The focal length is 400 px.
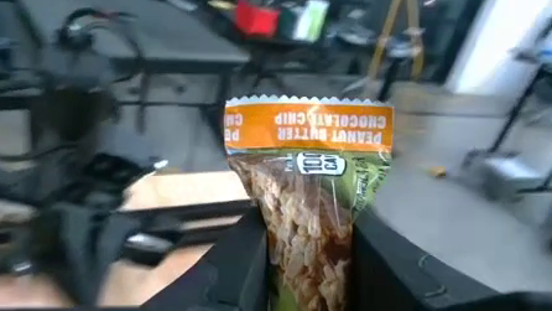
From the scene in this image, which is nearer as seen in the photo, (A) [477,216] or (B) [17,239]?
(B) [17,239]

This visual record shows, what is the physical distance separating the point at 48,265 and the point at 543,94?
3983 mm

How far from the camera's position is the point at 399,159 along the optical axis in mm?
3310

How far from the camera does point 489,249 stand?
8.145ft

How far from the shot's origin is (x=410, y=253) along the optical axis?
7.5 cm

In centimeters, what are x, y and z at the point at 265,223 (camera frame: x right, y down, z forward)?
(-0.3, 1.5, 9.2)

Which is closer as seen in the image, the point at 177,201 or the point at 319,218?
the point at 319,218

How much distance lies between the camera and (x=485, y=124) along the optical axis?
4.56 meters

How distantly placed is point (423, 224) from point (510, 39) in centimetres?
269.2

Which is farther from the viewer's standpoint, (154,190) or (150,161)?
(154,190)

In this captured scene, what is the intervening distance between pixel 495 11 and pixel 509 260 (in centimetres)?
268.7

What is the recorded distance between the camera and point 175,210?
2.095 feet

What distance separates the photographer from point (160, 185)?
0.70m

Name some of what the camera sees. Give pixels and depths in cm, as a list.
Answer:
- granola bar [311,164]: 9.2 cm

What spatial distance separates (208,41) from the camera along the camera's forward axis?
1073 mm

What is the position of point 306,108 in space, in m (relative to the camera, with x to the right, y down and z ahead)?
(0.007, -0.011, 0.094)

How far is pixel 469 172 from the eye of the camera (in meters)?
3.43

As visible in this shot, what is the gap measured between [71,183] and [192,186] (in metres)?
0.41
